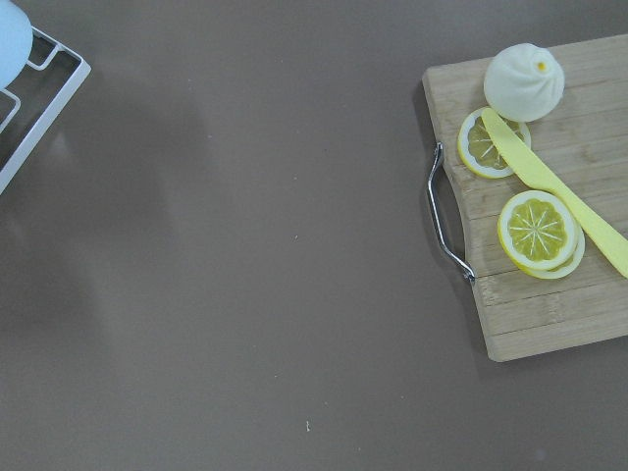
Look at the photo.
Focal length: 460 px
I want to know how far the point at (x=377, y=144) is from the camera. [centimetres] Answer in a sentence.
As far as I can tell, the point at (x=377, y=144) is 38.0 cm from the camera.

Please report the distance between the lens and the point at (x=74, y=192). [centimetres] Answer in a sentence.
In camera coordinates, the point at (x=74, y=192) has a depth of 37.0 cm.

What is the distance between the camera and the point at (x=33, y=433)? [centimetres] Answer in a sentence.
Looking through the camera, the point at (x=33, y=433) is about 34.4 cm away.

Depth estimate for the point at (x=136, y=111), please. [centimetres] Answer in a sentence.
The range from the camera to the point at (x=136, y=111) is 38.1 cm.

Need depth of the point at (x=414, y=149) from the camera. [centimetres] Answer in a sentence.
The distance between the lens and the point at (x=414, y=149) is 38.0 cm.

distance from camera to the point at (x=340, y=422)? [centimetres] Answer in a sentence.
From the lens, the point at (x=340, y=422) is about 34.8 cm away.

Is the point at (x=84, y=272) less than 10 cm out from the lens? (yes/no)
No

